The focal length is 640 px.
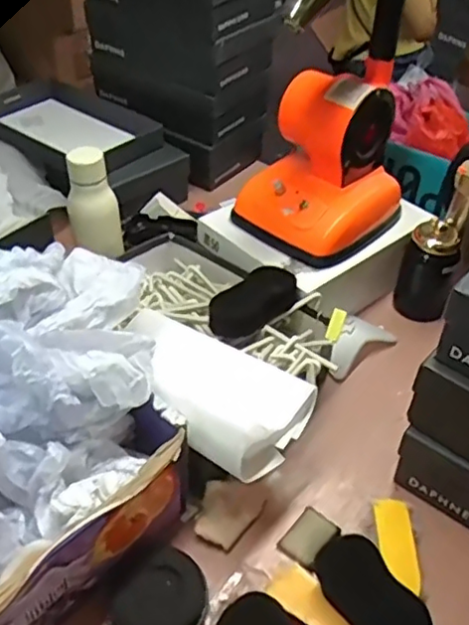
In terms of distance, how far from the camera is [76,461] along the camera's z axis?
61.5 cm

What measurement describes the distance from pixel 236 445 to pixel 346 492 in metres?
0.179

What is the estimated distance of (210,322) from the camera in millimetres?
788

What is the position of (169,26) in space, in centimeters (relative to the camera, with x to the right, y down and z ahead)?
(-10.5, -46.3, 102.1)

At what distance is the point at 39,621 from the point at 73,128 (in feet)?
2.801

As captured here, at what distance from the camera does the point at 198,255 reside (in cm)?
92.3

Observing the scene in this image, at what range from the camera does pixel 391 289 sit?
0.965m

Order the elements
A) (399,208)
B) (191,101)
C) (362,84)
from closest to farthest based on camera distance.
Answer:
(362,84) → (399,208) → (191,101)

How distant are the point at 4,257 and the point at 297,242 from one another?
0.374m

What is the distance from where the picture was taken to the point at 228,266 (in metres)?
0.904

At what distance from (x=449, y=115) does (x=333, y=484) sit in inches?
25.87

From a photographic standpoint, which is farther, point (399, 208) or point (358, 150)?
point (399, 208)

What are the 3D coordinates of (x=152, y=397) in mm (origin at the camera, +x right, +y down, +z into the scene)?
(-78, 81, 620)

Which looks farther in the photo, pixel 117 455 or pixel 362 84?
pixel 362 84

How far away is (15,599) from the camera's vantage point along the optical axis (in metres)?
0.512

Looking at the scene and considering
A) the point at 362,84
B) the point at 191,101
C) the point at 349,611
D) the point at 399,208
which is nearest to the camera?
the point at 349,611

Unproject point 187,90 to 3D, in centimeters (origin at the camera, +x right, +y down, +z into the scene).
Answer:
(-8.0, -38.0, 108.6)

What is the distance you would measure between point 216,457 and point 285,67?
1.237 metres

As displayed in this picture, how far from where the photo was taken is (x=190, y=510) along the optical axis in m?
0.710

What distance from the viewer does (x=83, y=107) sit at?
119.6 cm

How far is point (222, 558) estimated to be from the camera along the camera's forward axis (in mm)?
674

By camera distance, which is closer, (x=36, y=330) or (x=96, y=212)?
(x=36, y=330)

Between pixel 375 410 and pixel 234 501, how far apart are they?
235 millimetres
